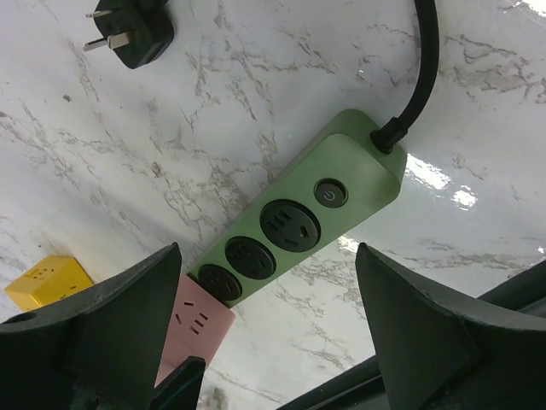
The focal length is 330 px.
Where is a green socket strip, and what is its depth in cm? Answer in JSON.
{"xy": [339, 179], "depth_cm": 16.3}
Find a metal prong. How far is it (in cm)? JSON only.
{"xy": [118, 40], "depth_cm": 16.4}
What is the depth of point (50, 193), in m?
0.330
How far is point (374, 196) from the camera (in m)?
0.161
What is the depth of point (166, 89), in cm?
20.7
